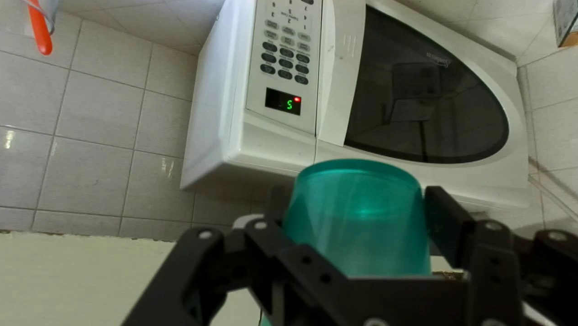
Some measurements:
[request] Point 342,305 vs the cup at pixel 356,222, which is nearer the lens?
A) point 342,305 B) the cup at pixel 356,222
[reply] A
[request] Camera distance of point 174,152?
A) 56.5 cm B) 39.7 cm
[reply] A
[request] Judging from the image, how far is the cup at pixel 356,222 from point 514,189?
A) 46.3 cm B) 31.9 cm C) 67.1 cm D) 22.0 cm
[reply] A
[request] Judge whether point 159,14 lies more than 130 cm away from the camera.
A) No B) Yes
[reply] A
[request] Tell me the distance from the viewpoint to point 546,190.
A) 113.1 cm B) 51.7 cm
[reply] B
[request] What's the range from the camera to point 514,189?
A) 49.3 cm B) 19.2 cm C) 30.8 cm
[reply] A
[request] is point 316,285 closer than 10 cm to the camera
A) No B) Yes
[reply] B
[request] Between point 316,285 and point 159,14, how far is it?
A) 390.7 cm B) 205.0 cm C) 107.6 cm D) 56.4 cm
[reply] D
